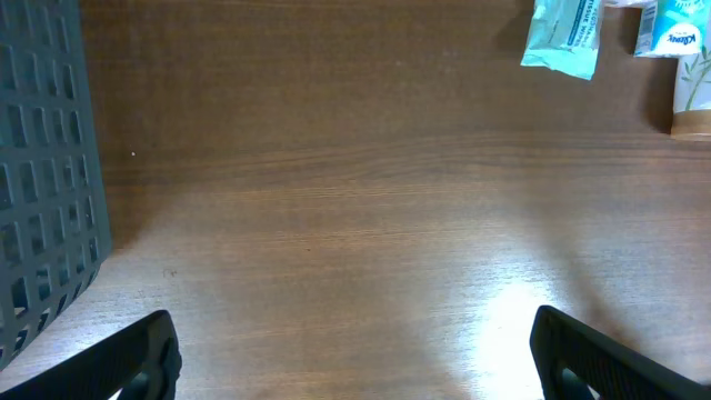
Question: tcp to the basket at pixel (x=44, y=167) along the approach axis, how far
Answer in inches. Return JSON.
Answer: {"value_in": 7.1}

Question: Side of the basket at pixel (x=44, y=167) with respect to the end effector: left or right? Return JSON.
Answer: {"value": "left"}

